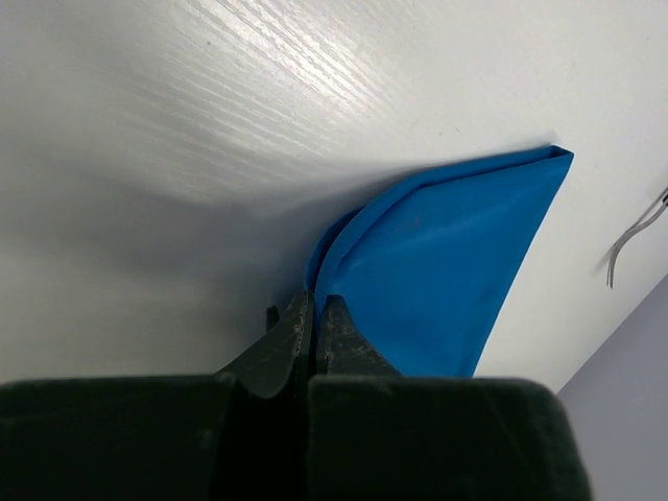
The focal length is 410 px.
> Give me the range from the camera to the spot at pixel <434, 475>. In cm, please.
I'd estimate 2.9 cm.
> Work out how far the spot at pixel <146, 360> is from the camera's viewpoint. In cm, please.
Somewhere near 17.7 cm.
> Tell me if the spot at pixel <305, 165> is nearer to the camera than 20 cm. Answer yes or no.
yes
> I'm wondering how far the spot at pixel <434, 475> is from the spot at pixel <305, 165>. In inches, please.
5.7 in
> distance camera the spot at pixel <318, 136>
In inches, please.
The spot at pixel <318, 136> sits about 6.3 in away.
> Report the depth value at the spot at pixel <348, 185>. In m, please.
Close to 0.181 m.
